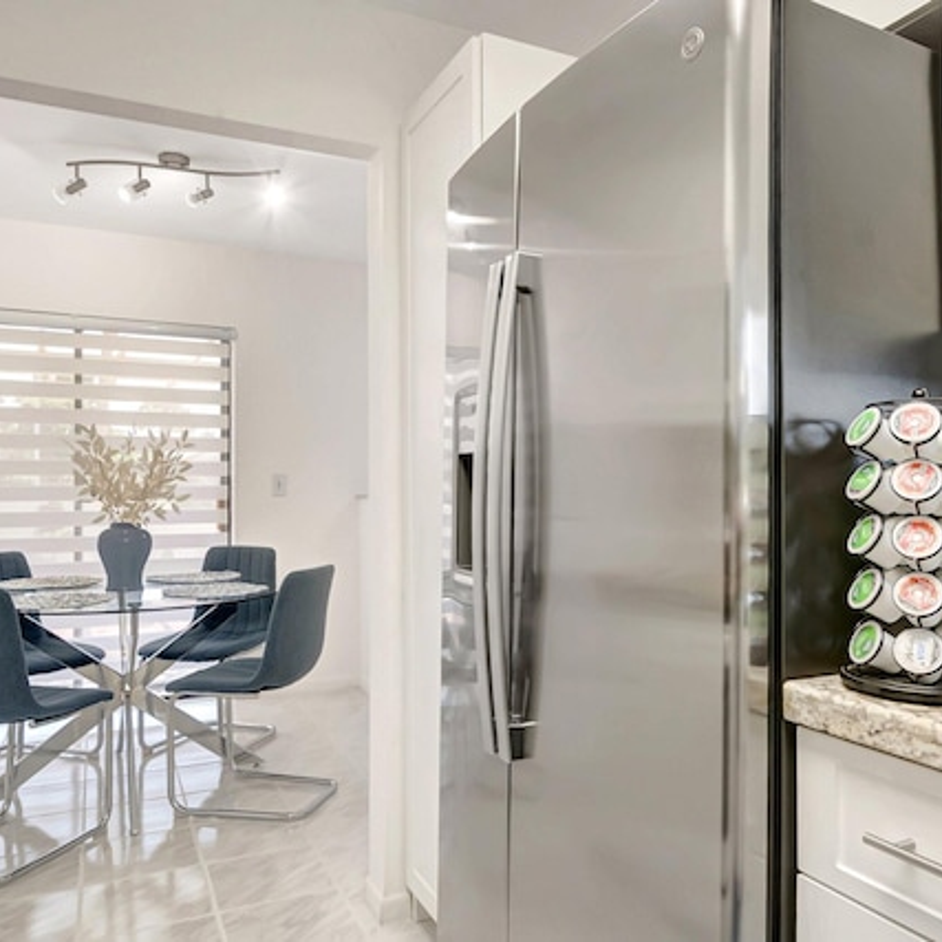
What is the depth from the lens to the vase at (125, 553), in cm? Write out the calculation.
Edges: (125, 523), (125, 592)
Real size across the view ~ 26.4 cm
Size in the image = 592 - 523 = 69 px
Focal length ~ 840 px
Depth = focal length * real size / size in the image = 840 * 26.4 / 69 = 321.4 cm
